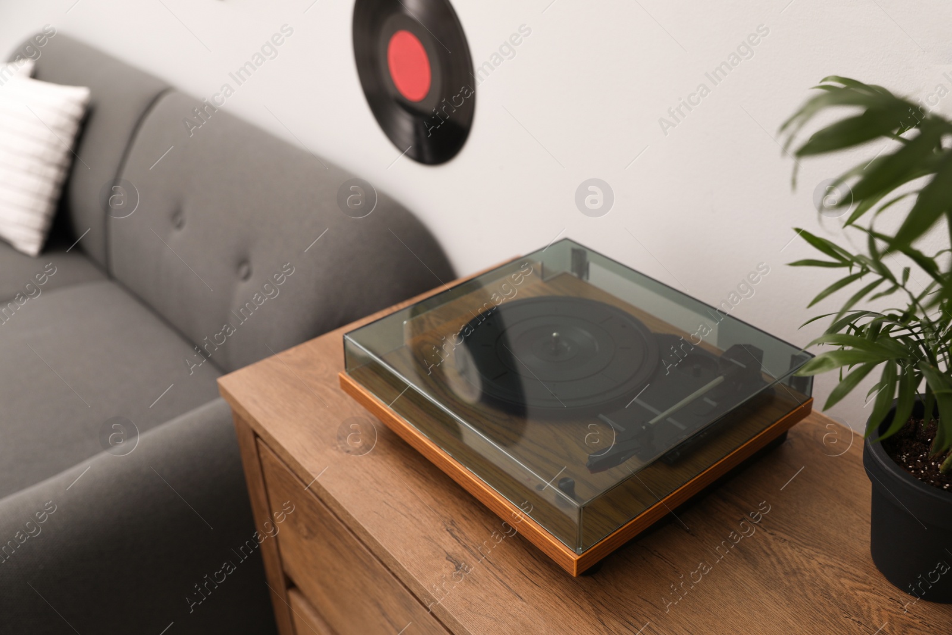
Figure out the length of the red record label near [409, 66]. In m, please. 0.112
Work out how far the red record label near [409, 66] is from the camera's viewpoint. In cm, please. 150.9
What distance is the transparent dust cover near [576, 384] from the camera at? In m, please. 1.000
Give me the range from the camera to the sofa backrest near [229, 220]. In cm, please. 170.5
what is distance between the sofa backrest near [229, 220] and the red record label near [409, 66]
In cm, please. 43.7
